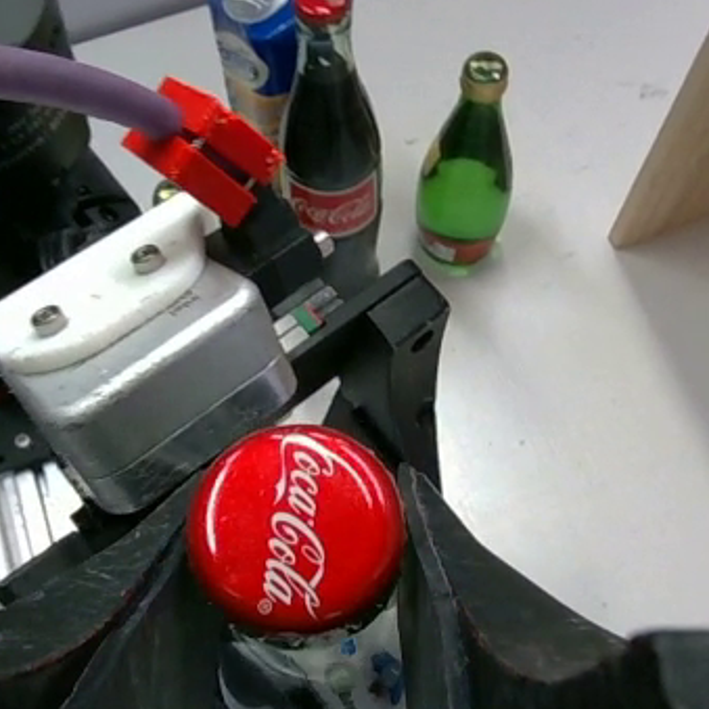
> Which is at a greater distance from the camera, the Coca-Cola bottle located at 331,134 or the red cap located at 293,513?
Coca-Cola bottle
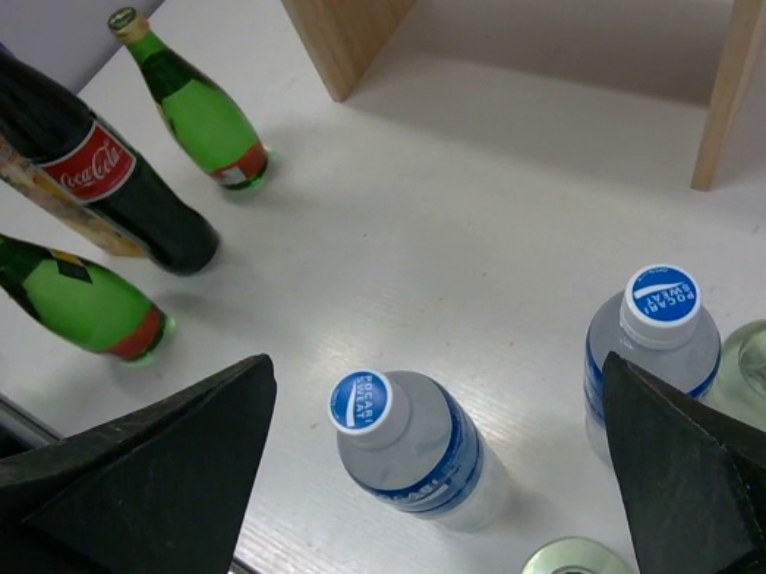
> Which is at a greater distance from the camera, the cap located at 659,308 or the dark Coca-Cola bottle?
dark Coca-Cola bottle
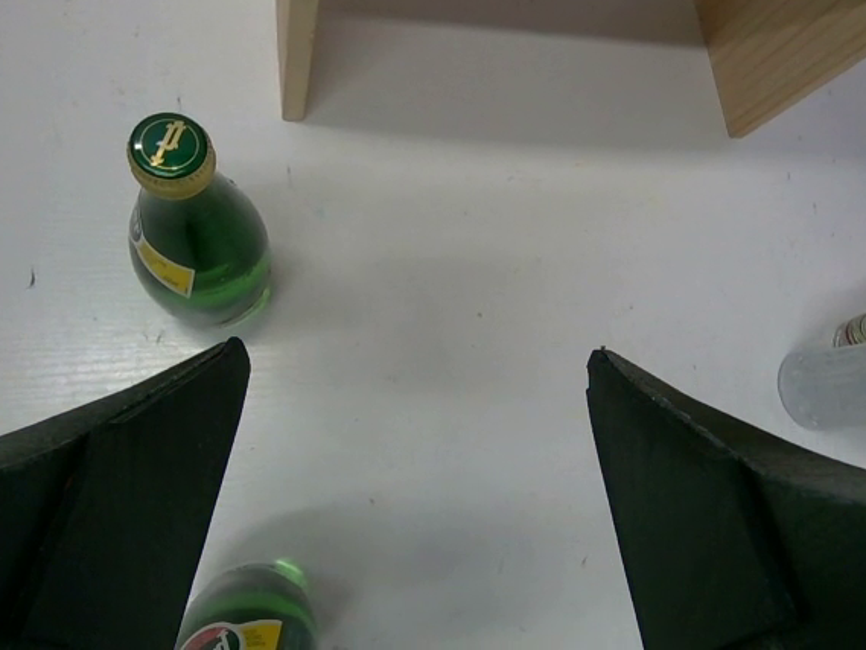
> Which is at a greater distance from the camera, the cap located at 169,148 or the green bottle located at 200,242?
green bottle
